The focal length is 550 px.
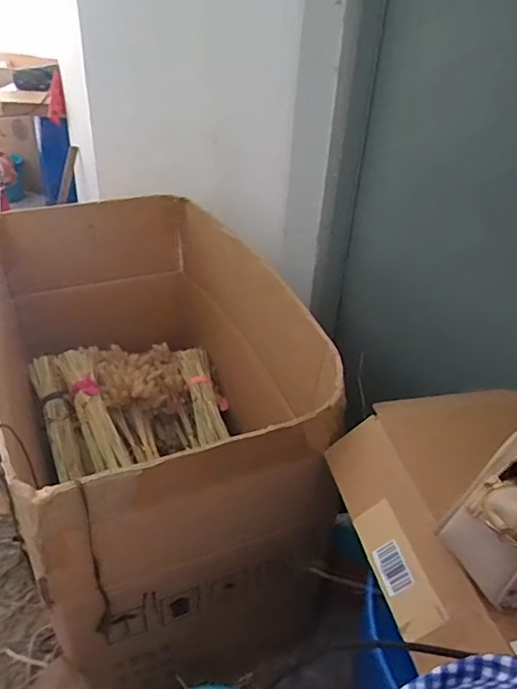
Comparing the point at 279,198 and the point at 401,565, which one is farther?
the point at 279,198

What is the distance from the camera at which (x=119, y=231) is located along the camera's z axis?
1.216 meters

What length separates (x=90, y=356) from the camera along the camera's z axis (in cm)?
116.9

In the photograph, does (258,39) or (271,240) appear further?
(271,240)

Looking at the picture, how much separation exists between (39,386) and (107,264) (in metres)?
0.314

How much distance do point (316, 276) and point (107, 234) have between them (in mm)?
475

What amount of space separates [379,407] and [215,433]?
0.515m

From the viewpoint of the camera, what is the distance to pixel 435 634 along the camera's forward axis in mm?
504

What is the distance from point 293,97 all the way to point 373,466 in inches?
28.20

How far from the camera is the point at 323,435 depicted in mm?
694

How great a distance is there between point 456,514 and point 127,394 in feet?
2.591

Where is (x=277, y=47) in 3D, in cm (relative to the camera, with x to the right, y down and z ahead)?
(3.4, -54.7, 102.4)

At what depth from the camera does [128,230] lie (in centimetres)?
122.0

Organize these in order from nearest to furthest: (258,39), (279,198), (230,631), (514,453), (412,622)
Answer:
(514,453), (412,622), (230,631), (258,39), (279,198)

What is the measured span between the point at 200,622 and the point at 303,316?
550mm

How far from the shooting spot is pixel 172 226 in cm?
123.5

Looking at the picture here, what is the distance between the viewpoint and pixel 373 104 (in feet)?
3.408

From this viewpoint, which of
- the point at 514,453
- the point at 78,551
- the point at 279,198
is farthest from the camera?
the point at 279,198

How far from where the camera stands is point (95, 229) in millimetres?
1198

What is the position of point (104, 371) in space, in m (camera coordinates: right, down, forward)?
(-0.331, 0.059, 1.170)

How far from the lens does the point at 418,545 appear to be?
557 mm

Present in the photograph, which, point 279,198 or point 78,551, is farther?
point 279,198

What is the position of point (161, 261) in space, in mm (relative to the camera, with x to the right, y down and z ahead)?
(-227, -194, 1282)
